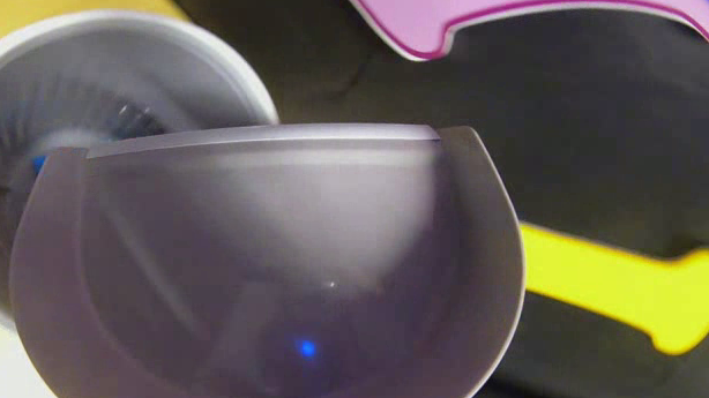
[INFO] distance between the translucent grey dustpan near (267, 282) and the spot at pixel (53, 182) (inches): 4.4
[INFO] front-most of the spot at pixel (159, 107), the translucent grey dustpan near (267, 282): translucent grey dustpan near (267, 282)
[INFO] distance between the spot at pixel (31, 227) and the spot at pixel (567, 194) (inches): 13.7
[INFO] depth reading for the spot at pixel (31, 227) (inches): 4.2
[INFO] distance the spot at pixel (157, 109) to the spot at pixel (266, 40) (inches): 7.2
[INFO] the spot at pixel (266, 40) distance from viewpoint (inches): 15.1
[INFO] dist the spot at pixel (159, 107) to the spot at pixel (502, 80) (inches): 10.3
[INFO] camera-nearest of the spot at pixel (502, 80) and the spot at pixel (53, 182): spot at pixel (53, 182)
